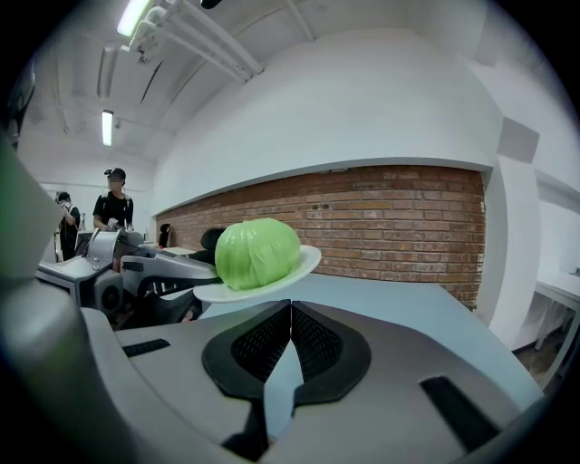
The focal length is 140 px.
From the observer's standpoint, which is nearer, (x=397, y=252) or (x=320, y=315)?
(x=320, y=315)

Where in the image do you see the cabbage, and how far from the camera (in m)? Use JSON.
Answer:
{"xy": [258, 254], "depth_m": 0.106}

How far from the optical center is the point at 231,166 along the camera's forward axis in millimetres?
1050

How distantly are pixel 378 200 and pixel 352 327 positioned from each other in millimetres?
803

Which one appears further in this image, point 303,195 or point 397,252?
point 303,195

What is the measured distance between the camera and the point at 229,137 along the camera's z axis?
42.58 inches

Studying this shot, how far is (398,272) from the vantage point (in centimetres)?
62.8

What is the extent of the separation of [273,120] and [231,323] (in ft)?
3.88

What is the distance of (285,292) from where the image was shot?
605mm

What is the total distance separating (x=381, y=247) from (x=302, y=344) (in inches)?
30.42

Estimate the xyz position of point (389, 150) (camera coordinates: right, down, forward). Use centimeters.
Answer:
(49.0, -40.5, 53.7)

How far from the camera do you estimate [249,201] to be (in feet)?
3.68

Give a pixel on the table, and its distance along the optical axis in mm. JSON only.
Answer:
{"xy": [390, 303], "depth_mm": 441}

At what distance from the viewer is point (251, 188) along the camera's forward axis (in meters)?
1.11

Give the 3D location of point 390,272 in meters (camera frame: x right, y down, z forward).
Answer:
(0.553, 0.226, 0.650)

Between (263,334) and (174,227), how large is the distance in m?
2.87

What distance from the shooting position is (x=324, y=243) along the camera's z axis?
2.727 ft

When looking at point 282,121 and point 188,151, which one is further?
point 188,151

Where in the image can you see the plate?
(298, 269)

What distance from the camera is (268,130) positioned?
0.87 meters
